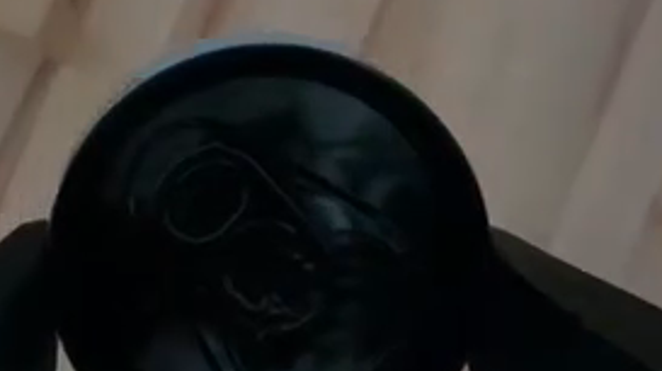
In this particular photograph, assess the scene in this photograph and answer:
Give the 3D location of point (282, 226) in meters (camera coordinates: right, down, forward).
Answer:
(-0.006, 0.005, 0.090)

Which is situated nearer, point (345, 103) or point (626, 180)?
point (345, 103)

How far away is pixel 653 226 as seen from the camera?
1.516 ft

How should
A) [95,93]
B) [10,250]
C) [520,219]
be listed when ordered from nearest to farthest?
[10,250]
[95,93]
[520,219]

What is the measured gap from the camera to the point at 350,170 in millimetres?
91

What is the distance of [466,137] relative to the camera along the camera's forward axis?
0.426 m

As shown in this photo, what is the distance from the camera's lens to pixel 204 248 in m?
0.090

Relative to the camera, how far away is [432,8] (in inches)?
16.30

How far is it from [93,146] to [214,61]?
0.67 inches

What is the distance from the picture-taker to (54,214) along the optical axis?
0.089 meters

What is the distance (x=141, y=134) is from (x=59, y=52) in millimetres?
301

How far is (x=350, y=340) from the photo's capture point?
0.307 ft

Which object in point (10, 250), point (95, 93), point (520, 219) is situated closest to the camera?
point (10, 250)

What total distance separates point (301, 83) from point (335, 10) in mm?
319

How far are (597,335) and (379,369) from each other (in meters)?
0.025

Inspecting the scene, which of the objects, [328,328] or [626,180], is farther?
[626,180]

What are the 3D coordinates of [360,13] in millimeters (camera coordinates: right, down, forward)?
(13, -88, 403)

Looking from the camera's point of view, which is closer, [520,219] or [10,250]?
[10,250]

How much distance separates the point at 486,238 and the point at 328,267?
1.9 cm

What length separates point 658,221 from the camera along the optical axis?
46.3cm

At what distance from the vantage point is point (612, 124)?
1.474ft

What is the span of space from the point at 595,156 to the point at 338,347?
0.383m

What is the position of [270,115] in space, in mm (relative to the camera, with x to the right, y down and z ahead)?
(-7, -8, 89)
